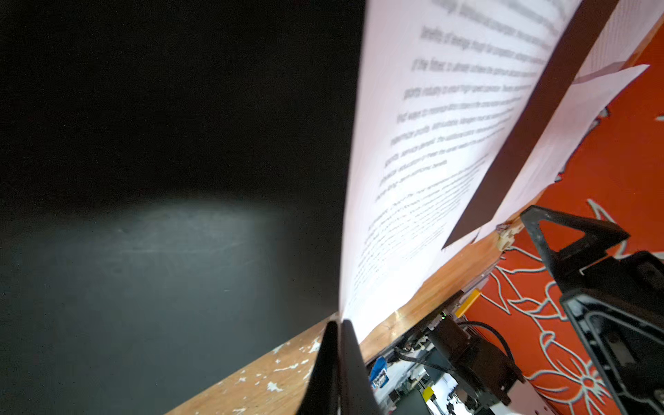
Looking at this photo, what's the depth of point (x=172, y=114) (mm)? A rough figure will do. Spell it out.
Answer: Sixty-six millimetres.
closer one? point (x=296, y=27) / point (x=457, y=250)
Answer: Point (x=296, y=27).
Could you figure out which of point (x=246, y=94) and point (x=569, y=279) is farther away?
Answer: Point (x=569, y=279).
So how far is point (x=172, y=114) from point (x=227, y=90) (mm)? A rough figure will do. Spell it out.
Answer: Seventeen millimetres.
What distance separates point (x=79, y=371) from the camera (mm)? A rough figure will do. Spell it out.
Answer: Ninety-one millimetres.
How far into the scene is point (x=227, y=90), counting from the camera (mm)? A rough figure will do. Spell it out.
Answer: Seventy-one millimetres.
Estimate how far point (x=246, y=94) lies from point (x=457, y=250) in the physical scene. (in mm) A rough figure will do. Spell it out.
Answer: Three hundred twenty-two millimetres.
